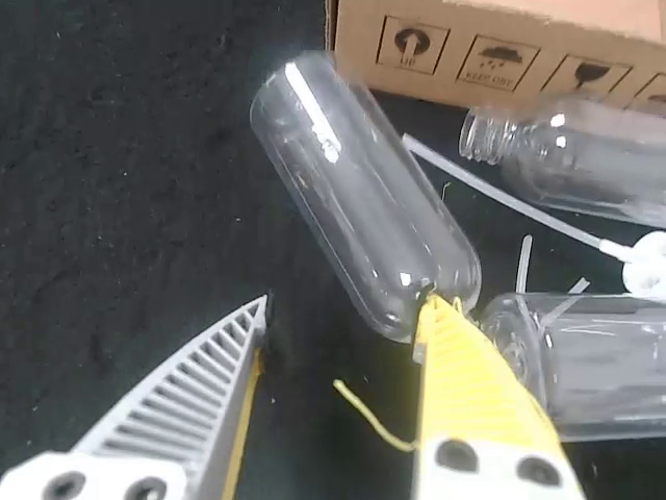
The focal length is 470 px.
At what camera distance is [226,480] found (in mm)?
90

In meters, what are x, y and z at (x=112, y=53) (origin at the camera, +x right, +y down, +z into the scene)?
(-0.092, -0.084, 0.209)

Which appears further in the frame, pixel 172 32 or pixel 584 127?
pixel 172 32

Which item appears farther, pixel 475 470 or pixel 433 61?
pixel 433 61

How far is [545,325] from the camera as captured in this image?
0.135 m

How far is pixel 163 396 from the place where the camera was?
0.094 m

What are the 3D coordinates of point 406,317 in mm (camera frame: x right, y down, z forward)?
(25, 22, 140)

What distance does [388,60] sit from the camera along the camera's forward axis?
7.05 inches

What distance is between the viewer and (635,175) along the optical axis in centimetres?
15.8

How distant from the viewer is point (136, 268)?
0.173 meters

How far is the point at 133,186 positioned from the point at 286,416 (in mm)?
104

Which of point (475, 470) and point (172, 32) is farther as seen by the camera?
point (172, 32)

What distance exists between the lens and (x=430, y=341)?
11.2 cm

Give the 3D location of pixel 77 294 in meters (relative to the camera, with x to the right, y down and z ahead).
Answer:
(-0.087, 0.018, 0.168)

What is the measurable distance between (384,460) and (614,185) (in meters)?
0.117

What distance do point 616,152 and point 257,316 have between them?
13.1 cm

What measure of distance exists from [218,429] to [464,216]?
0.129 metres

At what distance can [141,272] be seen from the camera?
0.564ft

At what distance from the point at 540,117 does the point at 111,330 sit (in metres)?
0.167

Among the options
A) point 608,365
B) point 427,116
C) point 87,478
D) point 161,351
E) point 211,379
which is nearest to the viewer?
point 87,478

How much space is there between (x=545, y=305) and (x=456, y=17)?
0.095m

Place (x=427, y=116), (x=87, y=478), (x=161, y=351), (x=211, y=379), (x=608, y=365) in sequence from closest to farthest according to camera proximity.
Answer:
(x=87, y=478)
(x=211, y=379)
(x=608, y=365)
(x=161, y=351)
(x=427, y=116)

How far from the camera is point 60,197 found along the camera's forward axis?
0.597 ft
